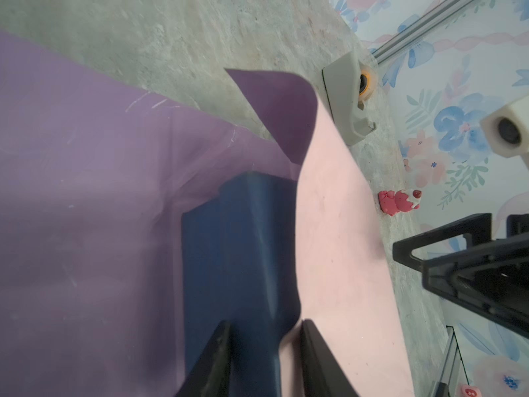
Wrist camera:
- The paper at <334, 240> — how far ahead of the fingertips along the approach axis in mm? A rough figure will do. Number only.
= 38
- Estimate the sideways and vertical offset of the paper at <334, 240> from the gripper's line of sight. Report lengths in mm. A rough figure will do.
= right 36, then up 15
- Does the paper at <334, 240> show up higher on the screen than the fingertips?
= yes
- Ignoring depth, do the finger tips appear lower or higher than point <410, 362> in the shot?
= higher
